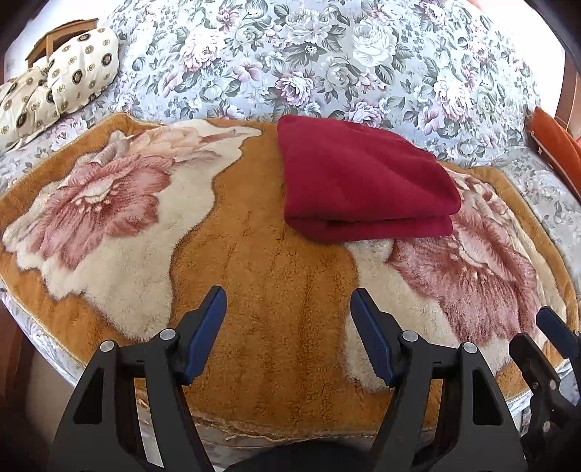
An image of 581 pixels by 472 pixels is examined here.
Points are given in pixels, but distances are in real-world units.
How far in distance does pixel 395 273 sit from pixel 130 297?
22.0 cm

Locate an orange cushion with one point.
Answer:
(555, 145)

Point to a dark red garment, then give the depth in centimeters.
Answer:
[363,181], 17.9 centimeters

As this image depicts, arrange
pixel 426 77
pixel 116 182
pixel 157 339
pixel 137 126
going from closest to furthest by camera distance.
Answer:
1. pixel 157 339
2. pixel 116 182
3. pixel 426 77
4. pixel 137 126

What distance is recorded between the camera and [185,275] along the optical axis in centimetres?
16.3

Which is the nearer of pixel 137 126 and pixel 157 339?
pixel 157 339

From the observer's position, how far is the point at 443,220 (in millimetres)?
199

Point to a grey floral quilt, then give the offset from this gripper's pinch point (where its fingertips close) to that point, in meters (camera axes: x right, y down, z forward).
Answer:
(326, 65), offset (0.080, -0.390, 0.226)

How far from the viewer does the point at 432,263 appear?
0.186 meters

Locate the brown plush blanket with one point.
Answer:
(268, 290)

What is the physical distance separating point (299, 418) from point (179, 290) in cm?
12.6

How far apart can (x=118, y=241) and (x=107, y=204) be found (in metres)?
0.084

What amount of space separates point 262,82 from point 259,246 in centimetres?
38.3

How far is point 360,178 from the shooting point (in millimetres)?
180

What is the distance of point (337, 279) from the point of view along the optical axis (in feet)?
0.549

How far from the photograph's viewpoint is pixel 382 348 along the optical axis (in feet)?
0.232

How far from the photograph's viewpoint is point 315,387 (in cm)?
11.8

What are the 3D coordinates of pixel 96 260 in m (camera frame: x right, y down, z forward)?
(-0.176, 0.021, 0.149)

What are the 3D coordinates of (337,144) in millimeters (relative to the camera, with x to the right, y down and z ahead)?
(51, -96, 213)

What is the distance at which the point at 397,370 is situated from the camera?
6.0 centimetres

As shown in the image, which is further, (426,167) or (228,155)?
(228,155)
